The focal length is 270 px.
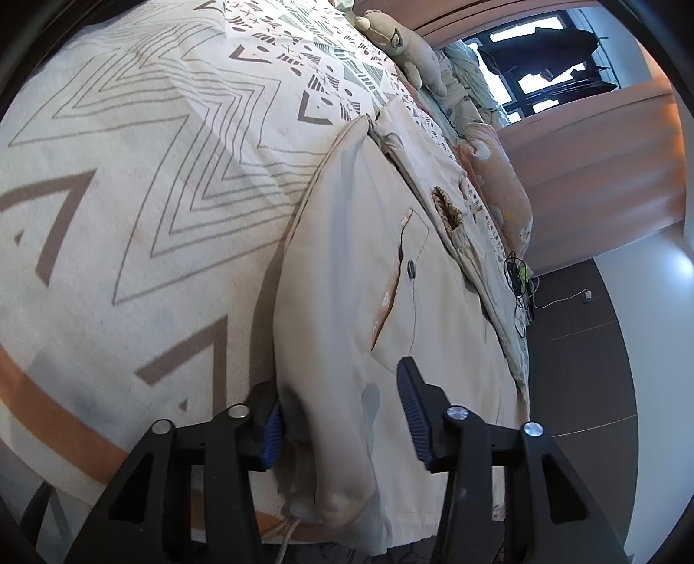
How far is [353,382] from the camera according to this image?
0.10 metres

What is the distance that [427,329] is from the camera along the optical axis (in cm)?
18.2

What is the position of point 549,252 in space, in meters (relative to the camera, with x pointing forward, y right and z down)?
(1.539, 1.516, -0.310)

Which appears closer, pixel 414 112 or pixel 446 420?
pixel 446 420

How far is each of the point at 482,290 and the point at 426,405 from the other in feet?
1.08

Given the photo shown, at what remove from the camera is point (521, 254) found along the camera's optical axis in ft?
3.54

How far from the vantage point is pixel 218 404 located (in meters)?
0.08

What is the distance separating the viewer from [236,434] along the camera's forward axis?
0.202ft

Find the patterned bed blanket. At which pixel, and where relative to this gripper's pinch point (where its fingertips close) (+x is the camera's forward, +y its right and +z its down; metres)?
[130,217], offset (-0.063, -0.073, -0.061)

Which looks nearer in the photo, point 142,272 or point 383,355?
point 142,272

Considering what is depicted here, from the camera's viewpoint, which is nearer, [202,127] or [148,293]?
[148,293]

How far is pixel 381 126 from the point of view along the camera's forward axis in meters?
0.25

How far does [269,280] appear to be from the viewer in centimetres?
11.0

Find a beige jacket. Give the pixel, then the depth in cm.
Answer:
(369, 260), 15.2 cm

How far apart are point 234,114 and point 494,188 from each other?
3.545 ft

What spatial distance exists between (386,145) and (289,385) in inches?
10.46

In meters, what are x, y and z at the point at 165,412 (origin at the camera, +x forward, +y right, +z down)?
(0.062, -0.055, 0.036)

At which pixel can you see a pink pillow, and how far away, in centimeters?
(499, 187), 89.7 centimeters

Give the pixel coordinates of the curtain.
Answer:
(607, 165)

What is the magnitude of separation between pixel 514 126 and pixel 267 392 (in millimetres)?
1709

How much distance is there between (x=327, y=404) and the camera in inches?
3.20
